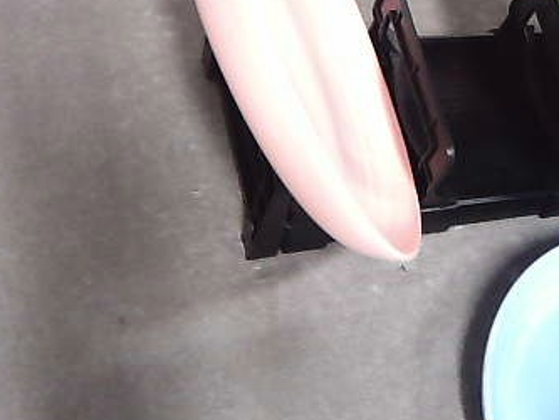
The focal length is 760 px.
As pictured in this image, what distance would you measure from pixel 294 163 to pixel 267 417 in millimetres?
154

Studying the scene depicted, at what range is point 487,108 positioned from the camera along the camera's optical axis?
1.446 ft

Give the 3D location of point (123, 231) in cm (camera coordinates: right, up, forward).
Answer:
(-7.6, -1.1, 38.1)

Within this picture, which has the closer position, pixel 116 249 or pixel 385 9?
pixel 116 249

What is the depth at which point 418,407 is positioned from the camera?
0.369 m

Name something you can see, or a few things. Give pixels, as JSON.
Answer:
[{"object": "pink plate", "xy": [301, 63]}]

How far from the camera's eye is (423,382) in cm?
37.6

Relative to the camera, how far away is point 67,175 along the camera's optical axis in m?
0.388

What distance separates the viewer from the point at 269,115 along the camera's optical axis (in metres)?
0.243

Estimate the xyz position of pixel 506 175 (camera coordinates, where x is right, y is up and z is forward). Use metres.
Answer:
(0.127, 0.020, 0.422)

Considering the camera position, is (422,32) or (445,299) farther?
(422,32)

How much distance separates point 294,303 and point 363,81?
0.381 ft

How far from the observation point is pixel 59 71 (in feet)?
1.353

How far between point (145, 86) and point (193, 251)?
0.097 meters

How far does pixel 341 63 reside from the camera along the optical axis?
333 mm

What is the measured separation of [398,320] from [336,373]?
0.149 ft

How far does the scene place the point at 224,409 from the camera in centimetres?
35.2

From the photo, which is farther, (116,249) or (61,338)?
(116,249)
